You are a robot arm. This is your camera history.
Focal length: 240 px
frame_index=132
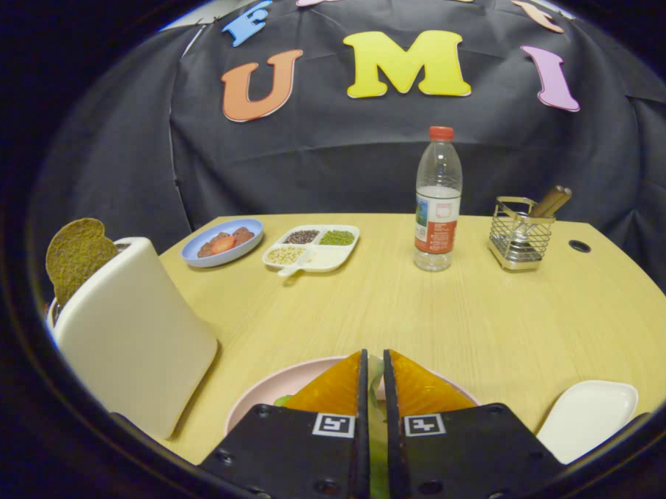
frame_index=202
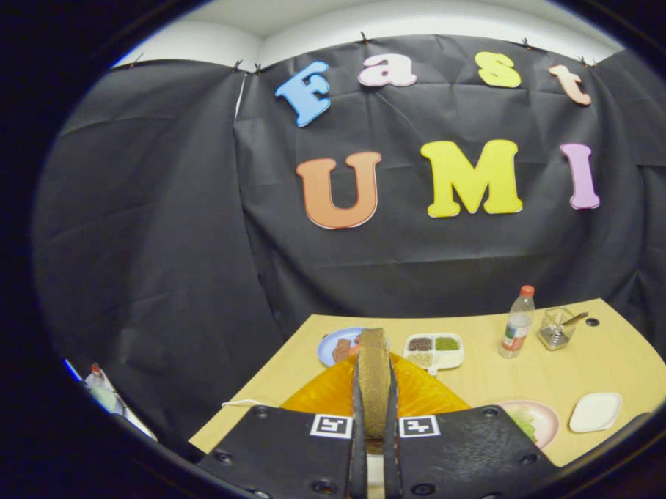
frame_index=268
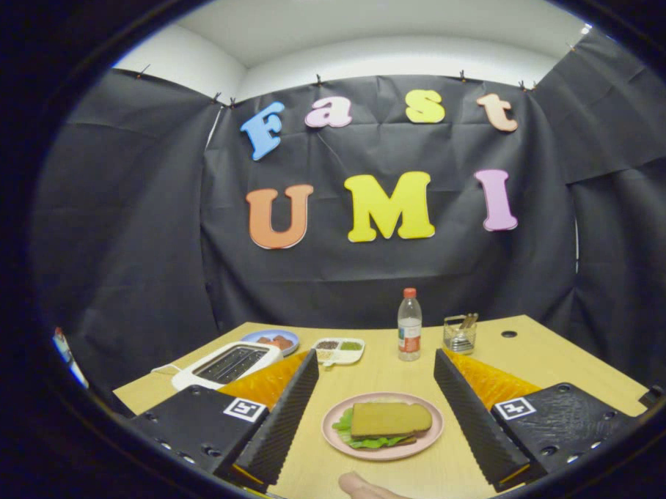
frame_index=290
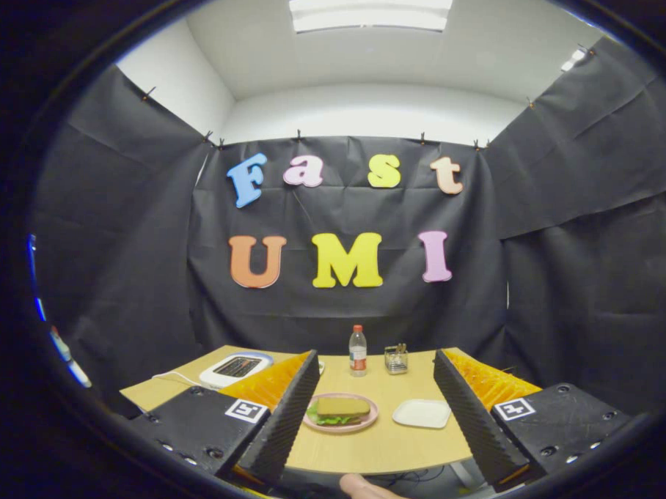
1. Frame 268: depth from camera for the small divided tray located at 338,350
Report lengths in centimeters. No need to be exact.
65
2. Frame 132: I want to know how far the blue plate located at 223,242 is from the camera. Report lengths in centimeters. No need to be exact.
48
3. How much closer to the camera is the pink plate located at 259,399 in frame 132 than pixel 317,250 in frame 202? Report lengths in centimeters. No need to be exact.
76
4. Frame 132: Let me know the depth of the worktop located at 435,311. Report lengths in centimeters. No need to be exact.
25
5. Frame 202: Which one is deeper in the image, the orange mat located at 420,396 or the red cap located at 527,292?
red cap
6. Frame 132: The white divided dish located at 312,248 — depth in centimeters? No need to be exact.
43
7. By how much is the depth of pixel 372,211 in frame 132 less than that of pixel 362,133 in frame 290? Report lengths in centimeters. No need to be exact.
68
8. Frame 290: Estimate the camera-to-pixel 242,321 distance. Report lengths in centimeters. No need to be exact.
114
